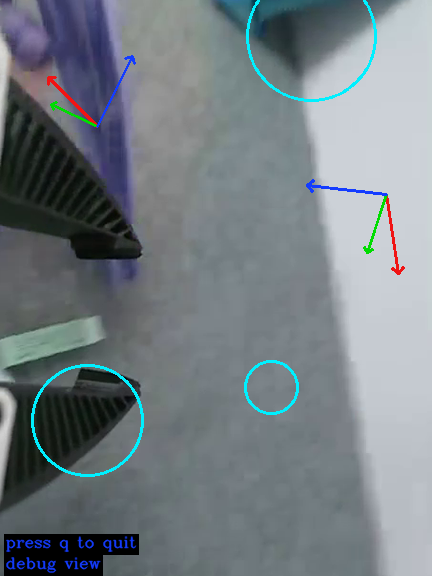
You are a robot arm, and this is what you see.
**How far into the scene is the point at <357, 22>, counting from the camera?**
I'd estimate 511 mm.

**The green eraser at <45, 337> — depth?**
It's roughly 242 mm from the lens.

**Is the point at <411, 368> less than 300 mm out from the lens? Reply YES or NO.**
NO

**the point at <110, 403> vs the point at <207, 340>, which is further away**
The point at <207, 340> sits farther back.

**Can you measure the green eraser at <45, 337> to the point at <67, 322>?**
Estimated: 15 mm.

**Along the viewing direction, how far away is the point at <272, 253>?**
419 mm, roughly.

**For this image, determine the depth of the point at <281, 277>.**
It's about 417 mm away.

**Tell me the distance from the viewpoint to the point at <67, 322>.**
I'd estimate 252 mm.

